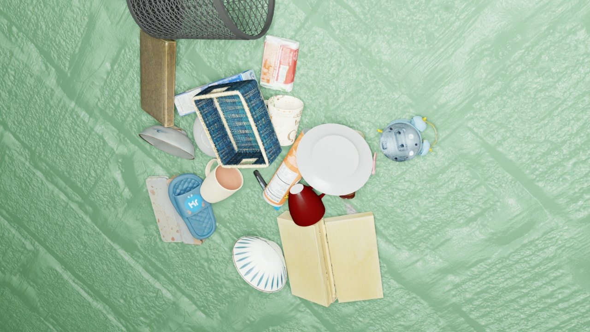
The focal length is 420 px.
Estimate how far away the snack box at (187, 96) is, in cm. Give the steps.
Endpoints: (175, 107), (256, 76)
Real size ≈ 20.7 cm
Size in pixels = √((256 − 175)² + (107 − 76)²) = 87 px
Distance from the camera = focal length × real size ÷ size in pixels = 420 × 20.7 ÷ 87 = 99.9 cm
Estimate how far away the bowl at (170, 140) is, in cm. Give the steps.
Endpoints: (139, 134), (194, 157)
Real size ≈ 15.6 cm
Size in pixels = √((194 − 139)² + (157 − 134)²) = 60 px
Distance from the camera = focal length × real size ÷ size in pixels = 420 × 15.6 ÷ 60 = 109.2 cm
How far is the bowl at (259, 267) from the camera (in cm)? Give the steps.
Endpoints: (260, 236), (260, 290)
Real size ≈ 14.9 cm
Size in pixels = 290 − 236 = 54 px
Distance from the camera = focal length × real size ÷ size in pixels = 420 × 14.9 ÷ 54 = 115.9 cm
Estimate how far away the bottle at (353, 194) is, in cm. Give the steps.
Endpoints: (362, 132), (346, 199)
Real size ≈ 16.2 cm
Size in pixels = √((362 − 346)² + (199 − 132)²) = 69 px
Distance from the camera = focal length × real size ÷ size in pixels = 420 × 16.2 ÷ 69 = 98.6 cm
